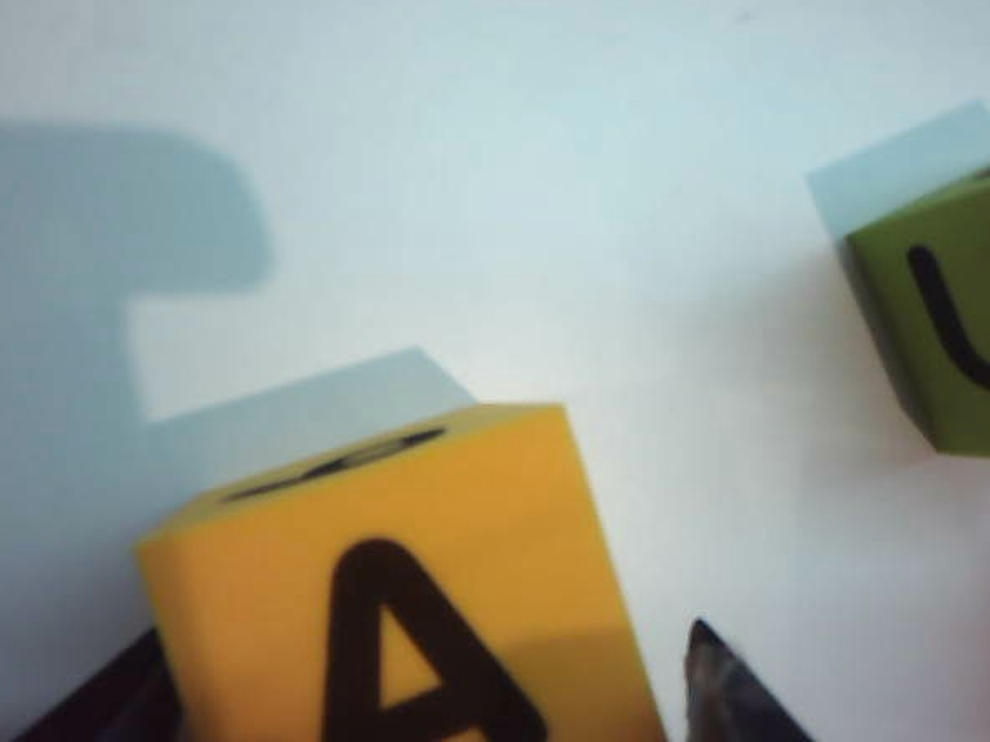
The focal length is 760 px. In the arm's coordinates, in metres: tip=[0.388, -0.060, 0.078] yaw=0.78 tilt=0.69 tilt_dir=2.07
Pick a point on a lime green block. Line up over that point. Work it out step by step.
Lime green block: pixel (947, 261)
Where the gripper would land: (434, 646)
Gap right in the image ~ 0.091 m
Gap up in the image ~ 0.061 m
Image right, in the arm's axes = (cos(yaw), sin(yaw)) = (cos(0.78), sin(0.78)) = (0.711, 0.703)
Image up, in the arm's axes = (-sin(yaw), cos(yaw)) = (-0.703, 0.711)
Move = gap right * image right + gap up * image up = 0.091 * (0.711, 0.703) + 0.061 * (-0.703, 0.711) = (0.022, 0.107) m
Goal = tip + move = (0.388, -0.060) + (0.022, 0.107) = (0.410, 0.047) m
Length of the move = sqrt(0.022**2 + 0.107**2) = 0.109 m
Lined up before moving (within 0.02 m)? 0.109 >= 0.02, so no
